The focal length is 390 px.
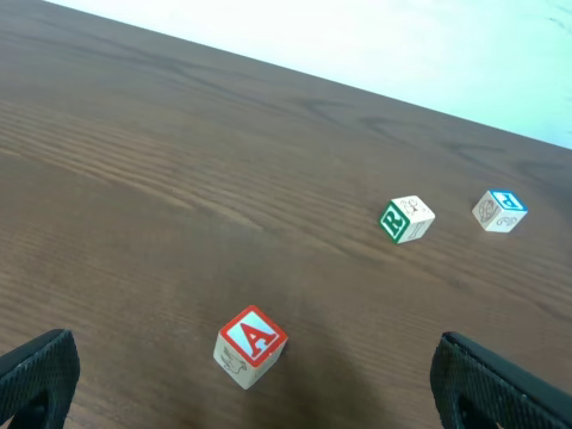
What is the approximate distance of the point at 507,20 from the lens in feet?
1.728

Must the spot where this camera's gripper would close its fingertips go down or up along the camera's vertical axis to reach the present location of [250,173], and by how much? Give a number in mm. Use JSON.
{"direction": "up", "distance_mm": 74}

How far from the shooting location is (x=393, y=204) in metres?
0.347

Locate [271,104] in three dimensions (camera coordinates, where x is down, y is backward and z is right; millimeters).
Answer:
(-139, -489, -20)

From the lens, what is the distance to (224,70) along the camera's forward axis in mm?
527

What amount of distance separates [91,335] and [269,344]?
0.356 feet

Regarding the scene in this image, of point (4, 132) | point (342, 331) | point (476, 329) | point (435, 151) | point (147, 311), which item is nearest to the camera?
point (147, 311)

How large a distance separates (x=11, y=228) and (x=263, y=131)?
0.877ft

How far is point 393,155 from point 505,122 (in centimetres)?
25.9

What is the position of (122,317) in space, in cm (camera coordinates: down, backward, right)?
(6.5, -23.6, -10.4)

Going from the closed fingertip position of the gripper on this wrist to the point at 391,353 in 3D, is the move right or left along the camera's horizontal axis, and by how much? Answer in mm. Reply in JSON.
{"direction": "right", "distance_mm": 81}

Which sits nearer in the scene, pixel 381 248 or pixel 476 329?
pixel 476 329

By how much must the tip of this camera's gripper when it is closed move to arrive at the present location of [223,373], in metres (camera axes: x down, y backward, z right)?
(0.061, -0.134, -0.029)

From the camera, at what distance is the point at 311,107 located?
1.660ft

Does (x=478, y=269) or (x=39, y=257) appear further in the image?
(x=478, y=269)

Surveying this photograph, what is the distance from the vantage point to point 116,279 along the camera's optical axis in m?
0.255

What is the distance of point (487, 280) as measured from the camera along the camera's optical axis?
34.9 centimetres

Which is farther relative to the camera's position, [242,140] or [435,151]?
[435,151]

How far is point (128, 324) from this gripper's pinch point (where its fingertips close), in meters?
0.170

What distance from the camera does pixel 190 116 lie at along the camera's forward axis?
0.424 m

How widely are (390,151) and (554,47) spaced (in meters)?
0.281

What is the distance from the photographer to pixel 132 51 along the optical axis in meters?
0.509

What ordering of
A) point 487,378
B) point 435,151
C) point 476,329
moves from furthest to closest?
point 435,151 → point 476,329 → point 487,378

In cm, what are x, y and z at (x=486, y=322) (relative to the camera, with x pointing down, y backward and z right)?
(8.4, -31.3, 15.5)

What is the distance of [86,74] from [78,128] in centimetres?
11.5

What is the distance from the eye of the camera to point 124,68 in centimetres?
46.8

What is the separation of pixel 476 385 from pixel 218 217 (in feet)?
0.859
